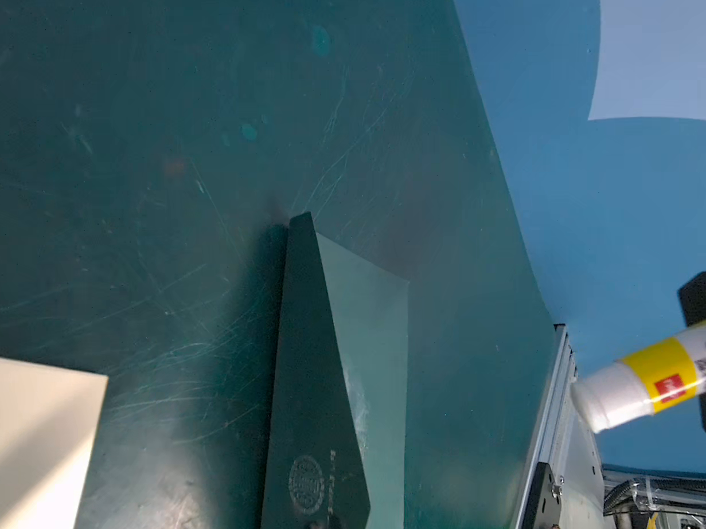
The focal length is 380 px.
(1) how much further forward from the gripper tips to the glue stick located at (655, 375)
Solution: 71 millimeters ahead.
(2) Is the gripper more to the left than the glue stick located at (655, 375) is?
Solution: Yes.
